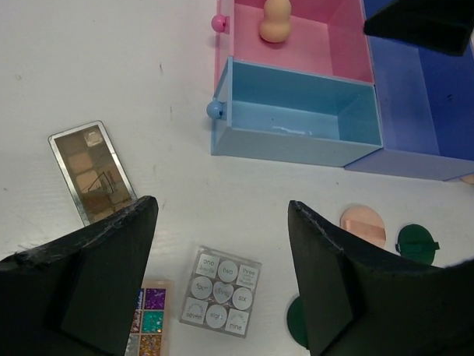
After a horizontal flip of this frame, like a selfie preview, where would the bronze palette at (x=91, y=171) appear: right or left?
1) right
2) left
1
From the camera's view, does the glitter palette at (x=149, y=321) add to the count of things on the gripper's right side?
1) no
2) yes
1
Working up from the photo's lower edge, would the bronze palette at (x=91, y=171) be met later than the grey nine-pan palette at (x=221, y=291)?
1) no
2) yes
2
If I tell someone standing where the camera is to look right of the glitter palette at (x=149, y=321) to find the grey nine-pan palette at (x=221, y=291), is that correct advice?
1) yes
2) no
1
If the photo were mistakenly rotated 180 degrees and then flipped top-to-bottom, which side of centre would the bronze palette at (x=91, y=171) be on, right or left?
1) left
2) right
2
